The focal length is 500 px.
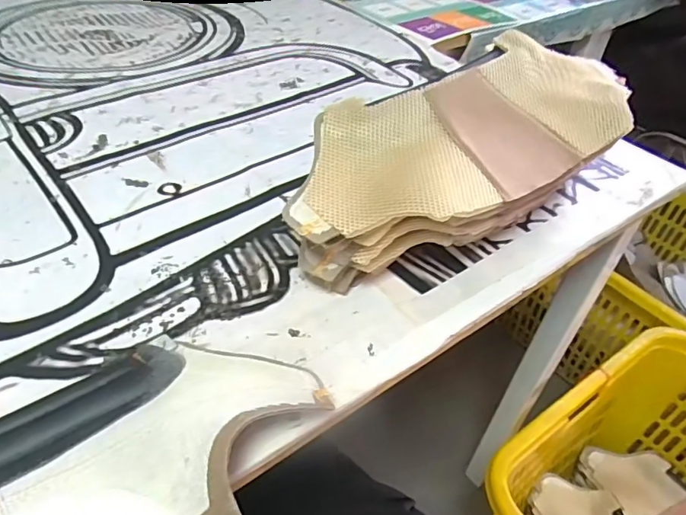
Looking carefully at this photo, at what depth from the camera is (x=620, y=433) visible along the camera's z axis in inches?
40.07

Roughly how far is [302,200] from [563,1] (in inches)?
33.71

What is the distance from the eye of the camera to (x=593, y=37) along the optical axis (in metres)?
1.04

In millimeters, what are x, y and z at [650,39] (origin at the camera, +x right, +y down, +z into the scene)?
(702, -498, 1149)

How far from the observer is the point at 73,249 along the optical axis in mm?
403

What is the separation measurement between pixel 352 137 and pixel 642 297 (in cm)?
77.4

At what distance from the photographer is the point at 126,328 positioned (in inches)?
13.71

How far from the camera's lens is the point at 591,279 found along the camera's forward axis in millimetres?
625

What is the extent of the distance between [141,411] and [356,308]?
15.8 centimetres

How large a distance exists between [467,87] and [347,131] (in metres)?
0.12

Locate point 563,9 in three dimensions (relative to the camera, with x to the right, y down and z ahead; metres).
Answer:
(0.405, -0.456, 0.927)

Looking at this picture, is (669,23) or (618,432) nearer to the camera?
(618,432)

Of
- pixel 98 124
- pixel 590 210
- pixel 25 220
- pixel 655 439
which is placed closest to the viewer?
pixel 25 220

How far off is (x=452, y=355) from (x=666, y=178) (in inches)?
28.39

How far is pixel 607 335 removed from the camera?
3.378 feet

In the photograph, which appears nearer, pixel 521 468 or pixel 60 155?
pixel 60 155

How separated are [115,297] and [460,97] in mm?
311

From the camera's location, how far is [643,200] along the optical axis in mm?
490

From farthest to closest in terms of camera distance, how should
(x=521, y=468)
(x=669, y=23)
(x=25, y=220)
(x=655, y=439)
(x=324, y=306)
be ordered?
(x=669, y=23) > (x=655, y=439) > (x=521, y=468) > (x=25, y=220) > (x=324, y=306)

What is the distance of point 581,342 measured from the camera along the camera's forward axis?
42.97 inches

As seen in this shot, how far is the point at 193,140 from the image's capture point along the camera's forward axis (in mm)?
530

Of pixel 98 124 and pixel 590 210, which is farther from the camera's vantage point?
pixel 98 124

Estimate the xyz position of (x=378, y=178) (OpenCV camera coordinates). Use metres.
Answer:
(0.026, -0.056, 0.360)
